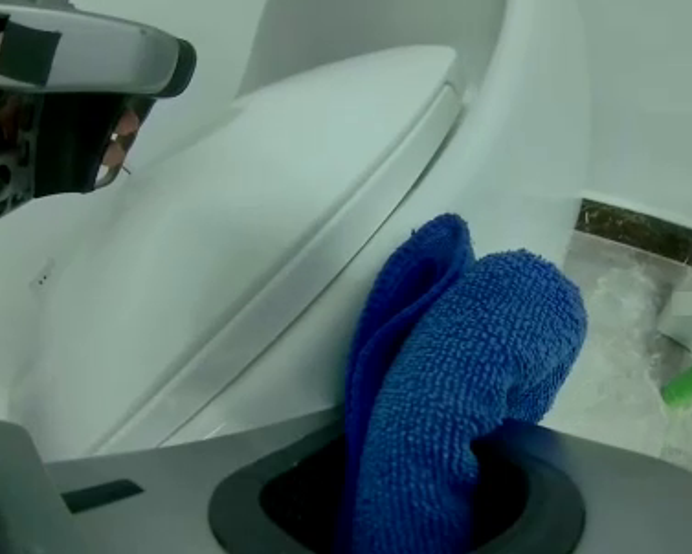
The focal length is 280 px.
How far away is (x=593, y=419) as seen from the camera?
29.0cm

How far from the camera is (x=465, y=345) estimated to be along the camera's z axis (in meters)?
0.064

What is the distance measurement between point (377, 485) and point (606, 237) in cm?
70.7

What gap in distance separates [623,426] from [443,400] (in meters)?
0.476

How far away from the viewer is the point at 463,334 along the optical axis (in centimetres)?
6.6

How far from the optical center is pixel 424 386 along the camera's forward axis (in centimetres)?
6.4

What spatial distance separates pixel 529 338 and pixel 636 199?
24.71 inches

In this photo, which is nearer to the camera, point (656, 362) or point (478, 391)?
point (478, 391)

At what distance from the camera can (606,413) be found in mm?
283

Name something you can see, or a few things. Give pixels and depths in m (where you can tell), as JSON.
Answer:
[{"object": "blue cloth", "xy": [450, 378], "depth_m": 0.062}, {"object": "stone floor", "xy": [680, 433]}, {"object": "bowl", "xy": [237, 303]}]

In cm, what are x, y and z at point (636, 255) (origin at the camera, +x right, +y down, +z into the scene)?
(61.8, -4.5, 39.7)

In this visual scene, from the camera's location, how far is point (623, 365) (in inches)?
12.06

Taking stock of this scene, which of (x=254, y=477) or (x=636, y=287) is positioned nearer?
(x=254, y=477)

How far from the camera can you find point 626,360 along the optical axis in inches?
12.08

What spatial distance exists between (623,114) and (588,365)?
0.459m

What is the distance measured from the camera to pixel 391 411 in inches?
2.57

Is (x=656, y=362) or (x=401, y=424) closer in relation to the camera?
(x=401, y=424)

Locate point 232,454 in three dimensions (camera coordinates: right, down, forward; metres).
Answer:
(-0.033, 0.047, 0.068)
